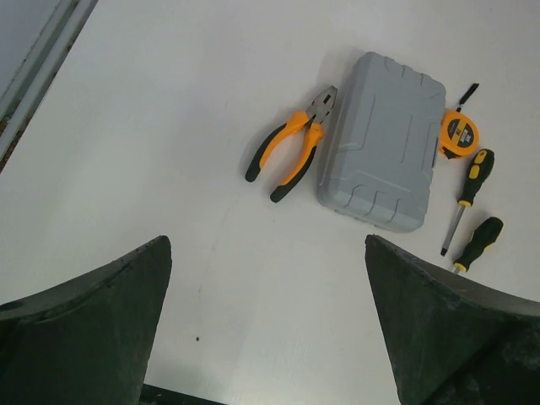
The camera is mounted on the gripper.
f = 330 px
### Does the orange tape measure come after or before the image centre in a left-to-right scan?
After.

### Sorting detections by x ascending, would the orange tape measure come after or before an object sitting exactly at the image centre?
After.

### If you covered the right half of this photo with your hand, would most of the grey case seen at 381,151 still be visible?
No.

